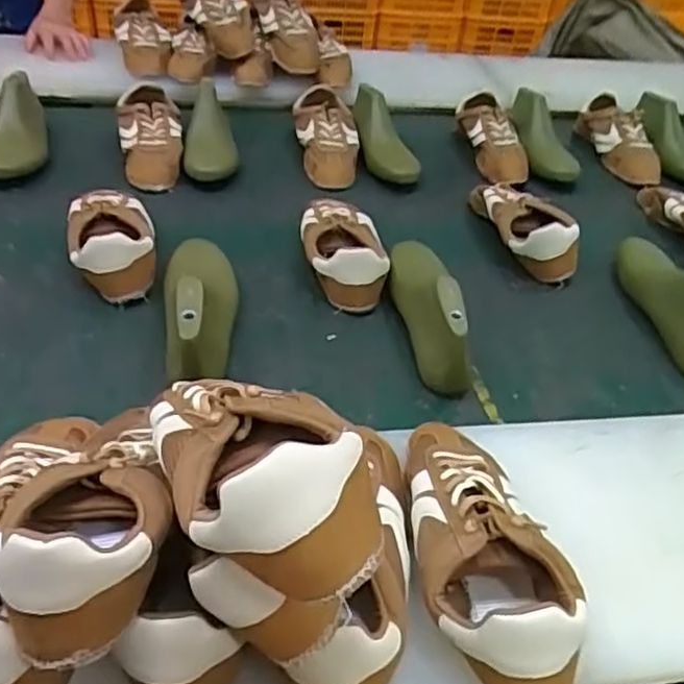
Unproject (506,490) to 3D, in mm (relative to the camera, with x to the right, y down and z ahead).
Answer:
(131, 118, 552)

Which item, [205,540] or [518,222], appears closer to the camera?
[205,540]

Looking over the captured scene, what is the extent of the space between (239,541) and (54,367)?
47.7cm

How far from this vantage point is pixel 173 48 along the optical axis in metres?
1.199

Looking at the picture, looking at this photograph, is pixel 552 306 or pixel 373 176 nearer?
pixel 552 306

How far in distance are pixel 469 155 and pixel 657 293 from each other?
52.6 centimetres

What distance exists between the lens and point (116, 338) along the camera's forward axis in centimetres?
77.7

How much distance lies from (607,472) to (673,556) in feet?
0.296

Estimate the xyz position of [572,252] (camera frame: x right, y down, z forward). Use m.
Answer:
(0.310, -0.120, 0.935)

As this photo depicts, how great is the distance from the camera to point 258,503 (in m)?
0.324

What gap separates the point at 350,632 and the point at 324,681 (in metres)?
0.034

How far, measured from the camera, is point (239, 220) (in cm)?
101.0

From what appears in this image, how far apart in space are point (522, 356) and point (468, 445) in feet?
0.890

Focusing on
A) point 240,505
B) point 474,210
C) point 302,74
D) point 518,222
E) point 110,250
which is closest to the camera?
point 240,505

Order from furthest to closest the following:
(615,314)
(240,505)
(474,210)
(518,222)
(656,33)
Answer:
(656,33) > (474,210) > (518,222) > (615,314) > (240,505)

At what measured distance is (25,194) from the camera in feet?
3.157

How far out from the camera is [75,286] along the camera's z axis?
0.852m

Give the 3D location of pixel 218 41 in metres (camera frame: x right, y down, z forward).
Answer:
(-0.215, -0.524, 1.211)

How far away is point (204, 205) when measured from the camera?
40.94 inches

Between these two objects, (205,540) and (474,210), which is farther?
(474,210)

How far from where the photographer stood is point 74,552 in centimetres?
36.2

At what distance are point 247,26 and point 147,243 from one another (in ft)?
1.844

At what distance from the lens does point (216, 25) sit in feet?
3.964
